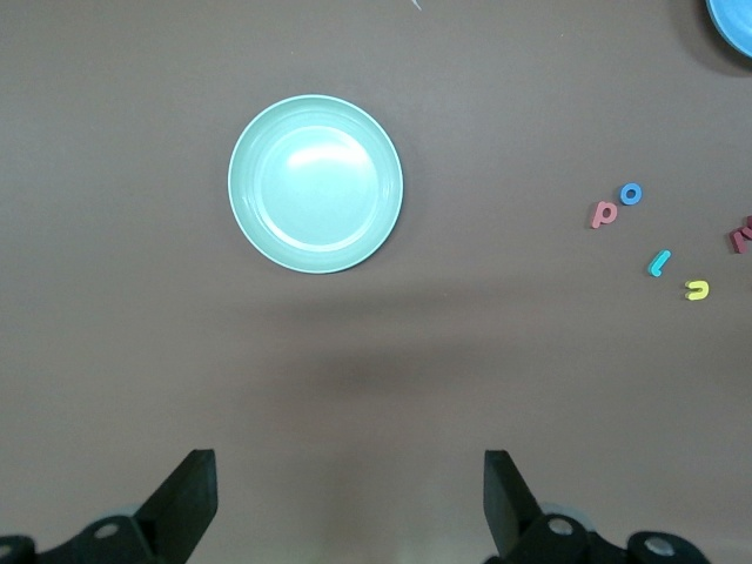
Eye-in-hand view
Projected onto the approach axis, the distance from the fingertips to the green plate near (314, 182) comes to 0.38 metres.
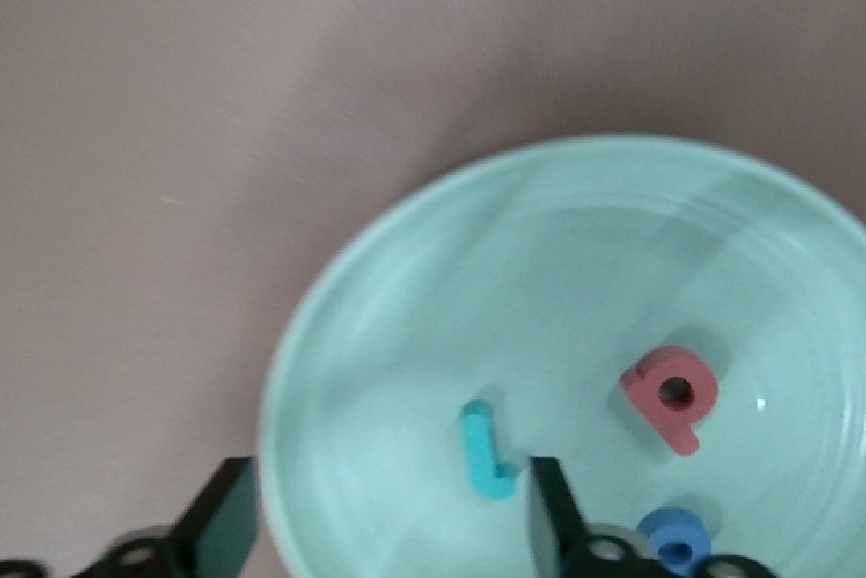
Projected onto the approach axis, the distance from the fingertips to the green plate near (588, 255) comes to 0.02 metres.
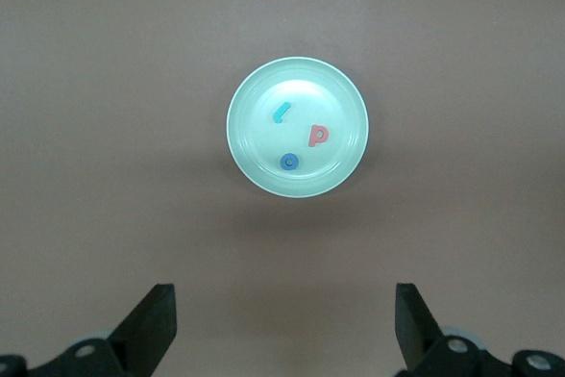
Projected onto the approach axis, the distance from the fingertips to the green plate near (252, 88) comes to 0.36 metres.
